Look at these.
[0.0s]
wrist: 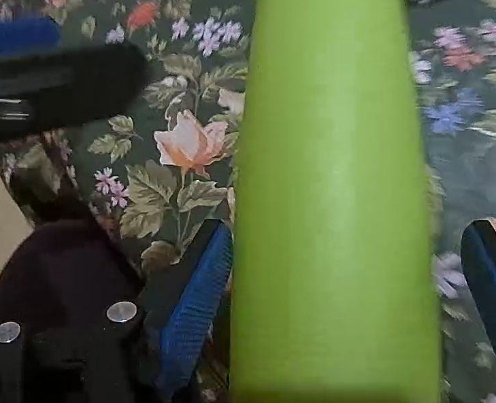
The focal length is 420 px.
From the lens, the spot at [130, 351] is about 7.9 cm away.
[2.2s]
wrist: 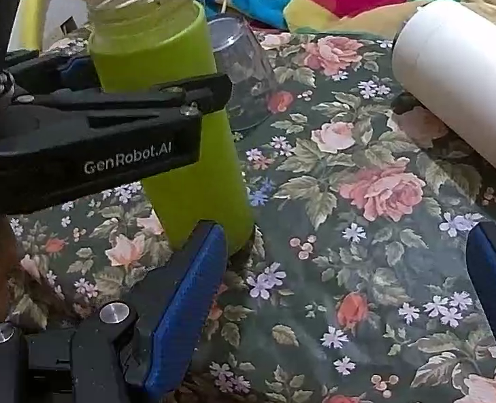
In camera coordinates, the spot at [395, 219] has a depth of 28.0 cm.
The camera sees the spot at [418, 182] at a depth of 28.8 cm.
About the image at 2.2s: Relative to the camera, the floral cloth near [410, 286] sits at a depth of 25.1 cm.
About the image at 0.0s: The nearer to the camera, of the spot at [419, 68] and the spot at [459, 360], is the spot at [459, 360].
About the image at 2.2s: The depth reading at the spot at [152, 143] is 13.5 cm.
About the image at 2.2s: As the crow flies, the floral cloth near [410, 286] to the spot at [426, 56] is 16.1 cm.
